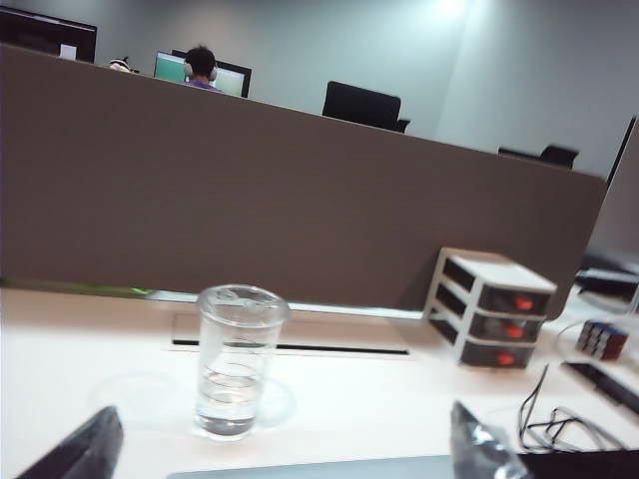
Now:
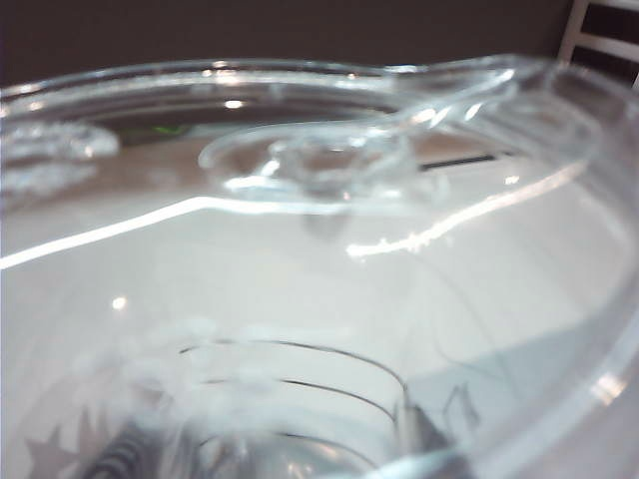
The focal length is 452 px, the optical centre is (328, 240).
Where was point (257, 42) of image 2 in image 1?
[214, 246]
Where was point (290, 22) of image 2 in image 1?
[237, 238]
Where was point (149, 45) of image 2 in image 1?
[146, 238]
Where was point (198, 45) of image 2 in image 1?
[176, 242]
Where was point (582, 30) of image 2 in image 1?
[443, 272]
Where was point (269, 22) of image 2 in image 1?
[224, 236]
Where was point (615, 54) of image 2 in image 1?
[457, 293]
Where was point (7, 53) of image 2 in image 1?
[60, 230]
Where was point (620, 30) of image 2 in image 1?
[460, 278]
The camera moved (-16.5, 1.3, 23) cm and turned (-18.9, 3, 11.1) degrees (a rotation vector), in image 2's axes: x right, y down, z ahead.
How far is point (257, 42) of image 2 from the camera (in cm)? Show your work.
Match in image 1: (214, 246)
Lens distortion: small
Without the rotation = (214, 246) rotated by (18.9, -3, -11.1) degrees = (171, 118)
Disparity in x = 171 − 257 = -86 px
Pixels from centre = 171 − 328 = -157 px
Depth = (focal length × move right − pixels from centre × move ahead) / disparity = (452 × (-16.5) − (-157) × 23) / (-86) = (-7458 − (-3611)) / (-86) = -3847 / (-86) = 44.7 cm
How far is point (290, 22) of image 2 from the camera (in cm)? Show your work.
Match in image 1: (237, 238)
Lens distortion: small
Without the rotation = (237, 238) rotated by (18.9, -3, -11.1) degrees = (193, 105)
Disparity in x = 193 − 290 = -97 px
Pixels from centre = 193 − 328 = -135 px
Depth = (focal length × move right − pixels from centre × move ahead) / disparity = (452 × (-16.5) − (-135) × 23) / (-97) = (-7458 − (-3105)) / (-97) = -4353 / (-97) = 44.9 cm
